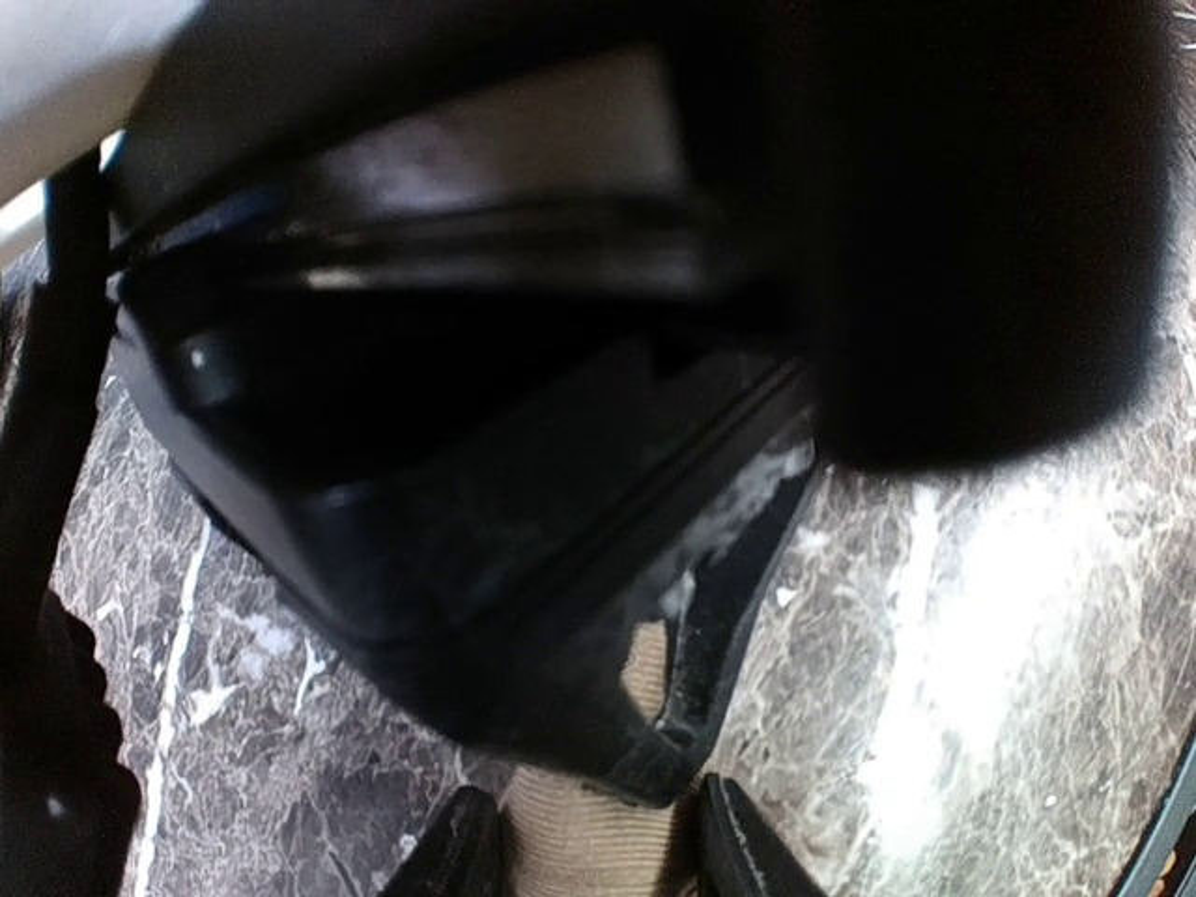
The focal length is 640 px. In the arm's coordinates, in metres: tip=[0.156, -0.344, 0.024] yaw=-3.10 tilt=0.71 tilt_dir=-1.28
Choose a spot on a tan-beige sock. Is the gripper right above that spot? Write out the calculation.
Tan-beige sock: pixel (583, 841)
Where the gripper would land: (598, 791)
Gap right in the picture: about 0.000 m
Gap up in the picture: about -0.005 m
Picture right, in the arm's axes = (cos(yaw), sin(yaw)) = (cos(-3.10), sin(-3.10)) = (-0.999, -0.042)
Picture up, in the arm's axes = (-sin(yaw), cos(yaw)) = (0.042, -0.999)
Move = gap right * picture right + gap up * picture up = 0.000 * (-0.999, -0.042) + (-0.005) * (0.042, -0.999) = (0.000, 0.005) m
New position = tip + move = (0.156, -0.344) + (0.000, 0.005) = (0.156, -0.339) m
Distance to move = sqrt(0.000^2 + 0.005^2) = 0.005 m
Lined up (within 0.02 m)? 0.005 < 0.02, so yes
